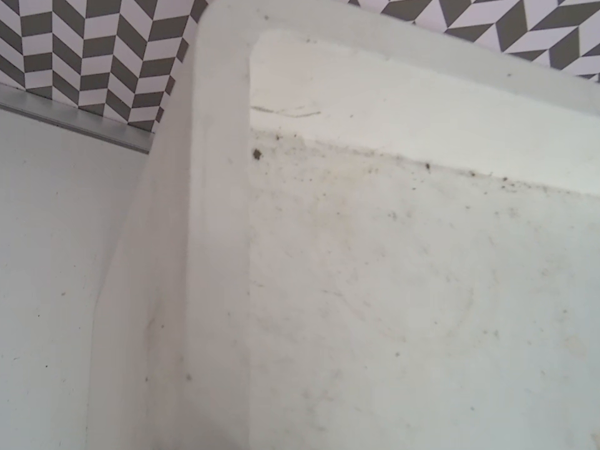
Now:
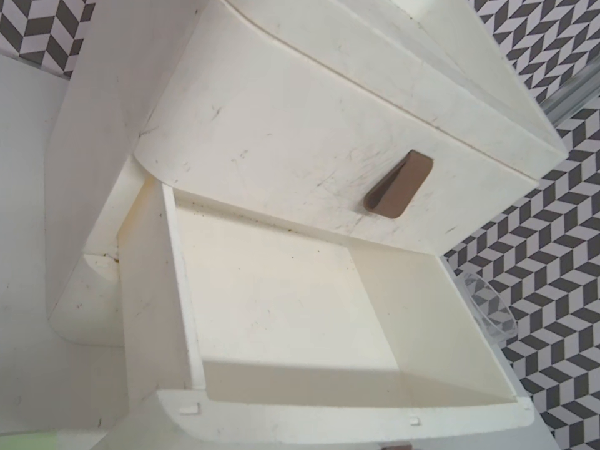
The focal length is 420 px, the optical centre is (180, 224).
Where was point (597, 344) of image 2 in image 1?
out of view
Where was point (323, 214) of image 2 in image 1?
out of view
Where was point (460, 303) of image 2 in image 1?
out of view
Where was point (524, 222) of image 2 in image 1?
out of view
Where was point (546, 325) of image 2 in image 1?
out of view
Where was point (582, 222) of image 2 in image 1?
out of view
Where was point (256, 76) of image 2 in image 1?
out of view
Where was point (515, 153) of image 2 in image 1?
out of view
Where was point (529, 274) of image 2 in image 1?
out of view
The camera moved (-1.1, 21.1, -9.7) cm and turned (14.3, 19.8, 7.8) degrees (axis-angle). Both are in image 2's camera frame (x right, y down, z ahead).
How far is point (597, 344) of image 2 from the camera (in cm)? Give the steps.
In image 1: out of view, so can't triangulate
Depth ≈ 62.1 cm
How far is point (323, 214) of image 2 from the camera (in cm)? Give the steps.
In image 1: out of view, so can't triangulate
Depth ≈ 24.8 cm
